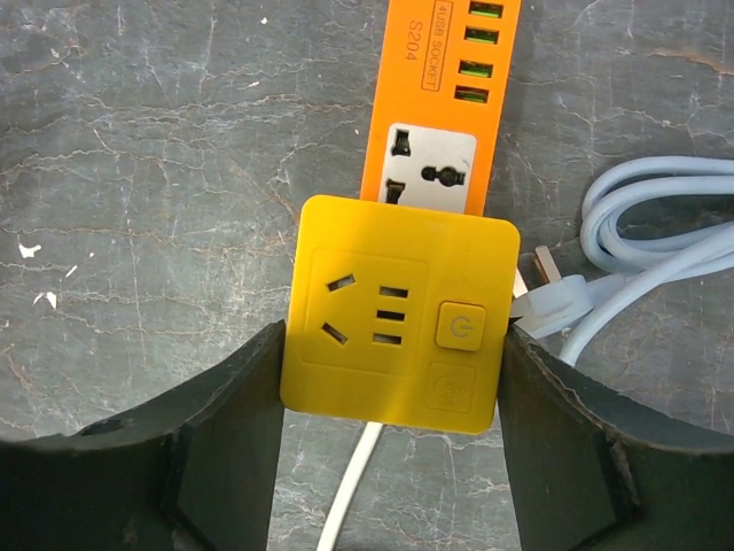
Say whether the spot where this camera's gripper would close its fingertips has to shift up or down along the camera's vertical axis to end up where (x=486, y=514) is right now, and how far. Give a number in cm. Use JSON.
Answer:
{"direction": "down", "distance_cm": 9.9}

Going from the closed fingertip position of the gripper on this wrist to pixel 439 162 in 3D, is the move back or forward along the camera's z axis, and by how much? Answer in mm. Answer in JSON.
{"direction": "forward", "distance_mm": 31}

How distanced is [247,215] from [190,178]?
1.21 inches

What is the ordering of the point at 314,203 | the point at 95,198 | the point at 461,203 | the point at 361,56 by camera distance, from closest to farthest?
1. the point at 314,203
2. the point at 461,203
3. the point at 361,56
4. the point at 95,198

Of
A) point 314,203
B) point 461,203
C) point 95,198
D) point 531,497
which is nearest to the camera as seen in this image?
point 531,497

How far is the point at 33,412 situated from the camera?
0.837 ft

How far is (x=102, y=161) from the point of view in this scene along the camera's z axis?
0.236m

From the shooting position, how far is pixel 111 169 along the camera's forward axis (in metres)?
0.236

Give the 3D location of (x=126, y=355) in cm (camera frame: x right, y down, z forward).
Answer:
(-11.5, 3.8, 24.6)

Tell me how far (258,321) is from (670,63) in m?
0.216

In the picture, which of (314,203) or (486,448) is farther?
(486,448)

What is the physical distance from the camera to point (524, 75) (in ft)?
0.693

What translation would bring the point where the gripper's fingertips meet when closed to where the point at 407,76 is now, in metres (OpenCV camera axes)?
(0.007, -0.089, 0.029)

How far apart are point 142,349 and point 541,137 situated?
21.1cm

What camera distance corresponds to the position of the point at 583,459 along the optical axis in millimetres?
75

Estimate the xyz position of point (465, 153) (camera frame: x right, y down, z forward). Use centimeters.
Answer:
(3.6, -4.5, 17.9)

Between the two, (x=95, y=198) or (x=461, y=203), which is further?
(x=95, y=198)

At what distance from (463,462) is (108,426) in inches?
7.48

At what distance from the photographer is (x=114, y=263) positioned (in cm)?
24.1

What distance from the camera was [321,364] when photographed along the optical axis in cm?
12.9

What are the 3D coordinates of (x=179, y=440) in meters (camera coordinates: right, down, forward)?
(-0.026, 0.023, 0.072)

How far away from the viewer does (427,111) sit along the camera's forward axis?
0.586 feet

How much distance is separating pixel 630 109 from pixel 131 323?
0.249 m

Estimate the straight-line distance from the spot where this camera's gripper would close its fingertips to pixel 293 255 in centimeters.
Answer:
9.6

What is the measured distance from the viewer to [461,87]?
178 millimetres

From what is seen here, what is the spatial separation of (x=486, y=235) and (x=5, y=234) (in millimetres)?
235

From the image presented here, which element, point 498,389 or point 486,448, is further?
point 486,448
